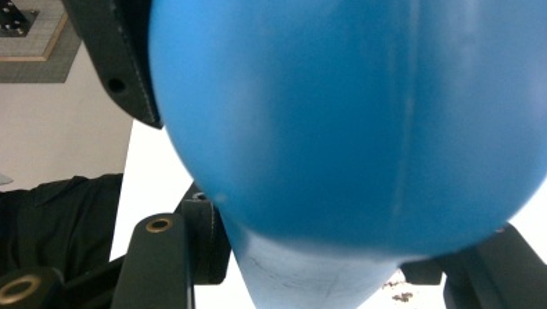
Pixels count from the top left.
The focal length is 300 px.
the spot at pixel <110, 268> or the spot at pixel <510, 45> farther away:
the spot at pixel <110, 268>
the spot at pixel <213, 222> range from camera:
0.081 m
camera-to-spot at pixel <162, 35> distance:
0.045 m
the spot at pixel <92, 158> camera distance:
1.092 m
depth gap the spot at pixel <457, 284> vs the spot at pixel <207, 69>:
0.023 m
